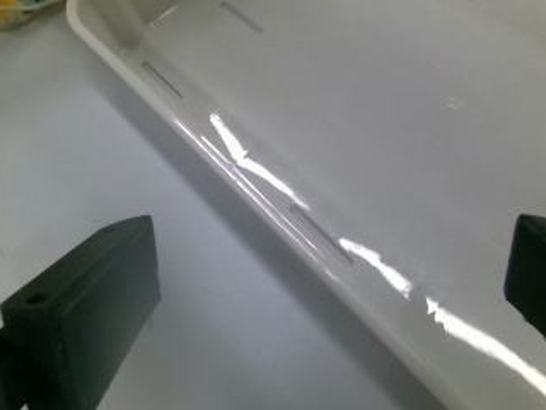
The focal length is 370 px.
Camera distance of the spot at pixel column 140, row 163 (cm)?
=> 18.0
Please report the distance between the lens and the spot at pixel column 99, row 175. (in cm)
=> 18.2
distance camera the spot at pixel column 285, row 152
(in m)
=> 0.170
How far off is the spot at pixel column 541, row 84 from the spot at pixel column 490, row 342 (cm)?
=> 11.9
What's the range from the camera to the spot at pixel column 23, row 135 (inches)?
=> 7.8
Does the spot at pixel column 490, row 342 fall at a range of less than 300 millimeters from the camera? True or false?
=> true
